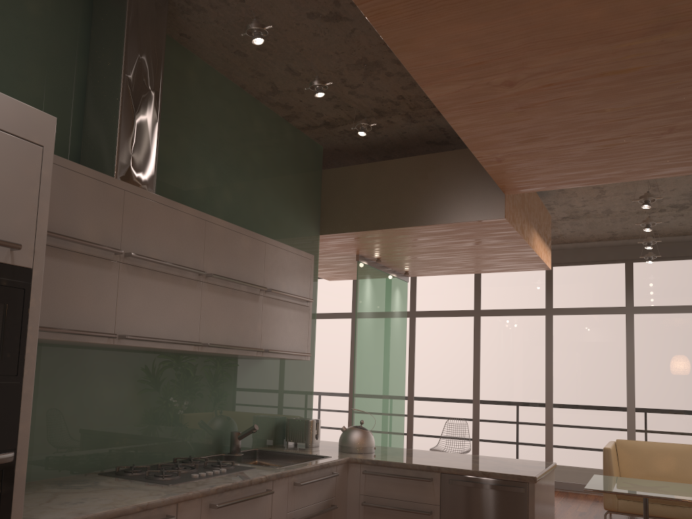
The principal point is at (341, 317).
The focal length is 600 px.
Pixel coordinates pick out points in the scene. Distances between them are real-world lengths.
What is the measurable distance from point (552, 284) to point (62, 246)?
7236 mm

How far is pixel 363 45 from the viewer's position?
356 cm

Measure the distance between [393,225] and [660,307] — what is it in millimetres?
4796

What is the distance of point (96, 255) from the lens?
2.58 metres

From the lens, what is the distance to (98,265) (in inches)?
102

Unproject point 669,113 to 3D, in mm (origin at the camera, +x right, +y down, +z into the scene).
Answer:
(1642, -1020, 2988)

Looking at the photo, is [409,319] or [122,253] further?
[409,319]

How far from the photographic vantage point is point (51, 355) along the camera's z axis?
9.23 feet

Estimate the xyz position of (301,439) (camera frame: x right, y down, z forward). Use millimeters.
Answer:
(-301, 904, 4414)

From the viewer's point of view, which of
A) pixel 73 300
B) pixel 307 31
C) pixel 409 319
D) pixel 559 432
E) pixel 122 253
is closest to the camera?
pixel 73 300

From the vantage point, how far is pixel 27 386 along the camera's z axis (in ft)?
6.39

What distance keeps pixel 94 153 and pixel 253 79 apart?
4.98 ft

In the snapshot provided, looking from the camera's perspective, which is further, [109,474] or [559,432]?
[559,432]

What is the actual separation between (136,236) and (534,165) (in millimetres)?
2461

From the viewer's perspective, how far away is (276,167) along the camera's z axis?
14.8 ft

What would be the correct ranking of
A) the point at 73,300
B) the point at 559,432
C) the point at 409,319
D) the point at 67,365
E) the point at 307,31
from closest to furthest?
the point at 73,300 → the point at 67,365 → the point at 307,31 → the point at 559,432 → the point at 409,319

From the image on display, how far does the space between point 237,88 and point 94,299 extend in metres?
2.17

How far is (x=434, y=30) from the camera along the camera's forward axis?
2347mm

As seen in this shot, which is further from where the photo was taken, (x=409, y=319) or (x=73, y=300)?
(x=409, y=319)

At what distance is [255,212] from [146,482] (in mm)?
2137

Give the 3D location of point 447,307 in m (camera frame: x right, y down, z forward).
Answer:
(1.61, -0.16, 9.08)

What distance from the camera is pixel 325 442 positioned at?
479cm

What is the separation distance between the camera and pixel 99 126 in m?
2.88
